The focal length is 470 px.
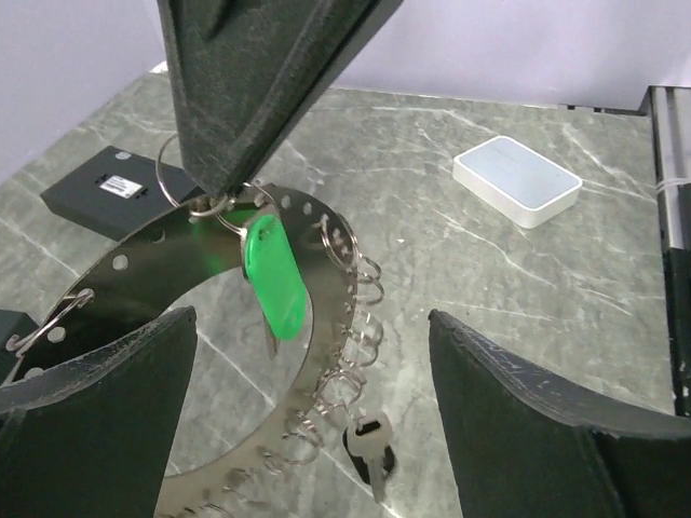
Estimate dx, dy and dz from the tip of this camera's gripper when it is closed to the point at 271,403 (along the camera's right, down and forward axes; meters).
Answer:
(-0.042, 0.085, 0.183)

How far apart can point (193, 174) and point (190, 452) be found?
0.846 feet

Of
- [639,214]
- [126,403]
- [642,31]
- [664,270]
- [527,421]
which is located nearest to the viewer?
[527,421]

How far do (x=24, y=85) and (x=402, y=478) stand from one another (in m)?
0.62

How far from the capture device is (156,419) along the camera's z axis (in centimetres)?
11.2

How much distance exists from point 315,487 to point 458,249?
0.23 metres

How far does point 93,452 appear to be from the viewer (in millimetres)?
82

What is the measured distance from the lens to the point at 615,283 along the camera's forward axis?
1.240 ft

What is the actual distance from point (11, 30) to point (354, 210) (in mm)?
466

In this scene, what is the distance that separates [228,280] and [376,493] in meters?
0.22

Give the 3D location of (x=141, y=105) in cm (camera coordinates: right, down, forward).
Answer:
(-29.2, -22.0, 65.6)

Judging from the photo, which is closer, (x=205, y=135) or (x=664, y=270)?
(x=205, y=135)

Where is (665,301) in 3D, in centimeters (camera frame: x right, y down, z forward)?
(24.6, 3.3, 36.2)

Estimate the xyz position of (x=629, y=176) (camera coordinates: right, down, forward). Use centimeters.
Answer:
(27.8, -8.1, 46.3)

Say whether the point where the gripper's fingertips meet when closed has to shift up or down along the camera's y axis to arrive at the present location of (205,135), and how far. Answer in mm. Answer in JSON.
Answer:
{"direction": "up", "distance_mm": 48}

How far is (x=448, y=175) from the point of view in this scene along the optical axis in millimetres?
487

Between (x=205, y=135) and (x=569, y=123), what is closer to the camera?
(x=205, y=135)

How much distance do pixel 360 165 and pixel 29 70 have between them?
0.43 m

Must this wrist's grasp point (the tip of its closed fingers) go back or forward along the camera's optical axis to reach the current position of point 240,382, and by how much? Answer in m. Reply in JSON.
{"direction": "forward", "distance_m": 0.197}

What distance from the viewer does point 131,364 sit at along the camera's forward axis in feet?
0.32

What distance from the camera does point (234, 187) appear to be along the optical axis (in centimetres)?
11.8

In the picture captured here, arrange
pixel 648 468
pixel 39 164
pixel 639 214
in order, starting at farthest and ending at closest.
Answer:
pixel 39 164 → pixel 639 214 → pixel 648 468

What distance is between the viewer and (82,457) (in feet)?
0.26

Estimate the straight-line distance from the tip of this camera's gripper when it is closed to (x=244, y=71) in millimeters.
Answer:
76

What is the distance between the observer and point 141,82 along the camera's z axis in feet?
2.31

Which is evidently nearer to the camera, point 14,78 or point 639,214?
point 639,214

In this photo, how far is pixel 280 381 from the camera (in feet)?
1.12
